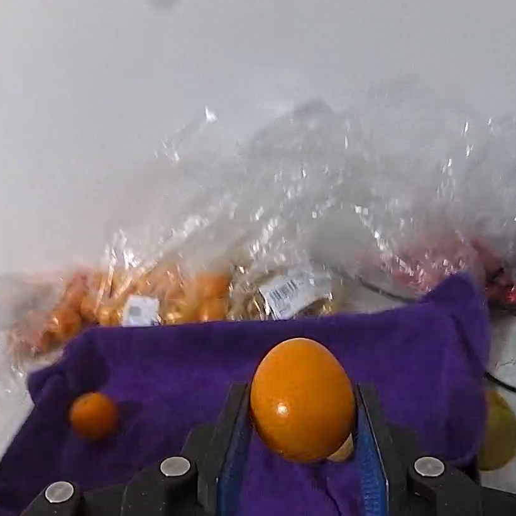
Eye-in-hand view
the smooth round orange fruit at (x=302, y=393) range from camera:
105 millimeters.
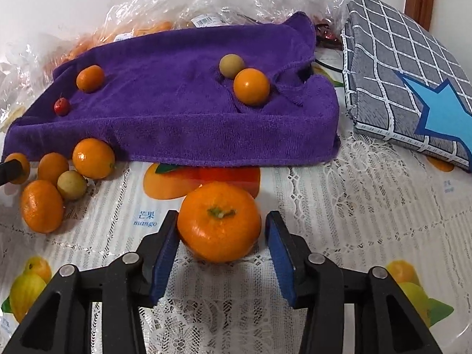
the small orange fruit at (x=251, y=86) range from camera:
174 millimeters.
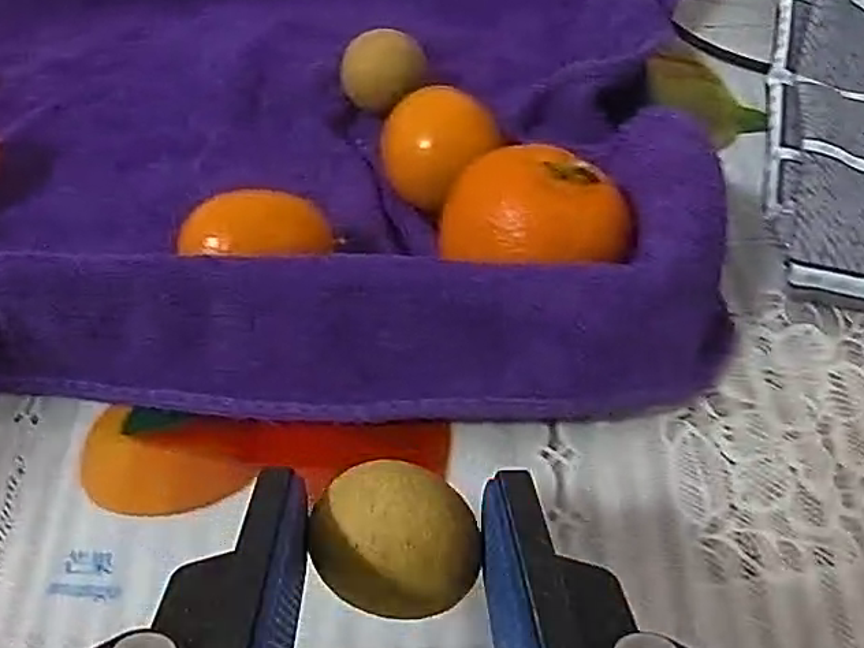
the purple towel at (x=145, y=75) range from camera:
298 millimeters.
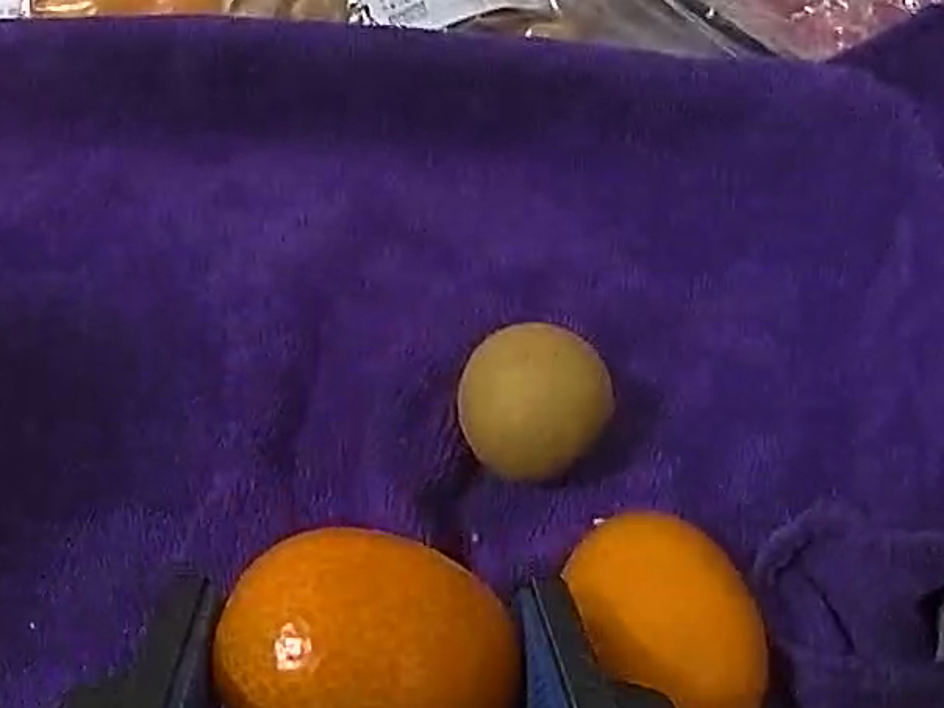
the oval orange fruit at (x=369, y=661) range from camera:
101 millimeters.
